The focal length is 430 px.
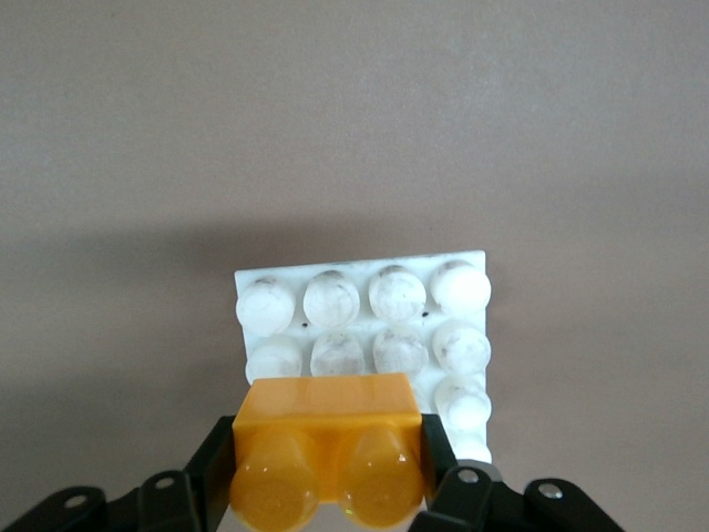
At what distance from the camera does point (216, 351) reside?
0.225m

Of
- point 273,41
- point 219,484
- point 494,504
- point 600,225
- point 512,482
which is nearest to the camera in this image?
point 494,504

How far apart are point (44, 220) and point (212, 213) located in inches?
3.17

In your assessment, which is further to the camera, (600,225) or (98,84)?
(600,225)

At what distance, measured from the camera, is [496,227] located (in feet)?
0.705

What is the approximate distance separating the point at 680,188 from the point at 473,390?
14.6 centimetres

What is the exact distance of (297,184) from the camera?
0.679 feet

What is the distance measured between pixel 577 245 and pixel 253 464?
7.29 inches

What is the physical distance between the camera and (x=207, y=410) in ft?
0.762

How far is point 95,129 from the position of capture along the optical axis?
0.646 ft

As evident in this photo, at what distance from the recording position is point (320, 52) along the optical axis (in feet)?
0.636

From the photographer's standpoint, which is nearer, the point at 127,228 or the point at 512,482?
the point at 127,228

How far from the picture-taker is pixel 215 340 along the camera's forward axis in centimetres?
22.3

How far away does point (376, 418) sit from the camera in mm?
137

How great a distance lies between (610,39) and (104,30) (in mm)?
229

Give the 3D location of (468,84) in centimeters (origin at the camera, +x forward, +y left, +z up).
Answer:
(19.9, -5.1, 8.7)

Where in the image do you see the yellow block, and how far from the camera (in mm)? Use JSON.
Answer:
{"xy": [327, 444], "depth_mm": 135}

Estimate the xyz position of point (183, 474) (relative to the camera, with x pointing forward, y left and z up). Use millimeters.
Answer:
(116, 47, -55)
